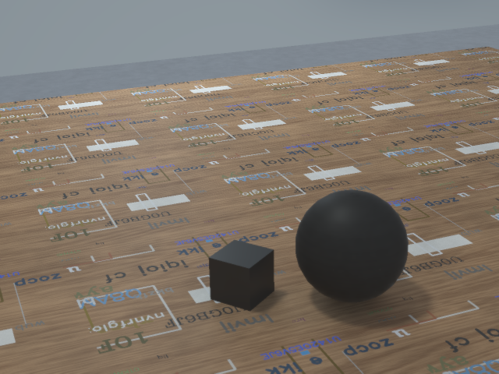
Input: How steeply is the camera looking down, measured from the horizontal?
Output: 22°
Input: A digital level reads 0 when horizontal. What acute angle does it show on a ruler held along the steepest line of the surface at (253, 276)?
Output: 90°
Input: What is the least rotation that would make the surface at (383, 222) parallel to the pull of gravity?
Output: 42°
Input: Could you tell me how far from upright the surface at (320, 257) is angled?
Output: 11°
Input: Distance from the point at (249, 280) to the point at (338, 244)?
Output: 5.9 cm
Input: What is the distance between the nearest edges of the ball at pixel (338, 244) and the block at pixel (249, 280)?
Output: 1.3 cm
